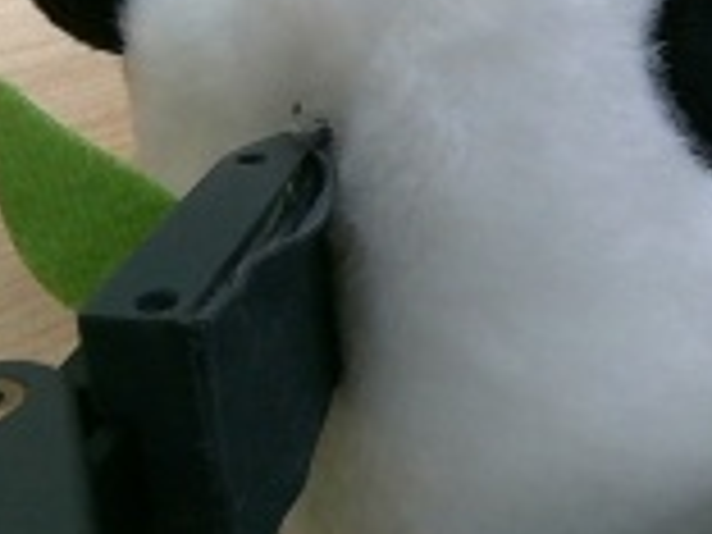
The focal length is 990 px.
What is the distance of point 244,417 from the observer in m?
0.074

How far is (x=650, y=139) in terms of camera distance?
86mm

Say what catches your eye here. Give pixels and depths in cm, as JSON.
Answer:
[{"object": "panda plush", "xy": [632, 162], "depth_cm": 8.6}]

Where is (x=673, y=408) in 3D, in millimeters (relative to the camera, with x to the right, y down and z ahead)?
(28, 13, 85)

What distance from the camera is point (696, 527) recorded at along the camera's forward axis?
0.087 metres

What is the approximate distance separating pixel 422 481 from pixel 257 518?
0.026 metres

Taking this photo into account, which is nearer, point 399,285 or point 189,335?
point 189,335

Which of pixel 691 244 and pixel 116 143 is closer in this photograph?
pixel 691 244

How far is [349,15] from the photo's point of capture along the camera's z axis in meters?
0.102

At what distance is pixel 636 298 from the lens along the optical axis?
8.5 cm

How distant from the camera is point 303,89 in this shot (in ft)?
0.356

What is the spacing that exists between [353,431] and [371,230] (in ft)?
0.066

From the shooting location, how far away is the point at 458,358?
0.308 ft

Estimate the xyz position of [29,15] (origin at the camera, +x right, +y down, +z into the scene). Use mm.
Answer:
(-59, -47, 195)

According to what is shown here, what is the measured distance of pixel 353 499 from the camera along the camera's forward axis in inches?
3.97

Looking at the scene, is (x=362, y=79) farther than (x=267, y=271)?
Yes

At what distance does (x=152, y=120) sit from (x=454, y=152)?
1.60 inches
